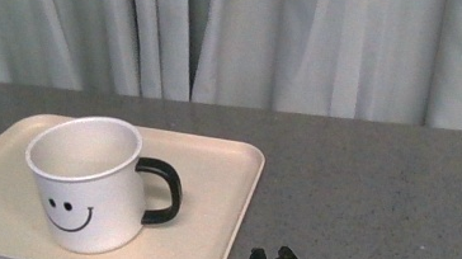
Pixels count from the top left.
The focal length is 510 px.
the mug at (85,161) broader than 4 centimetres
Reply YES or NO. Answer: YES
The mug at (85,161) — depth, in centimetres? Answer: around 46.4 centimetres
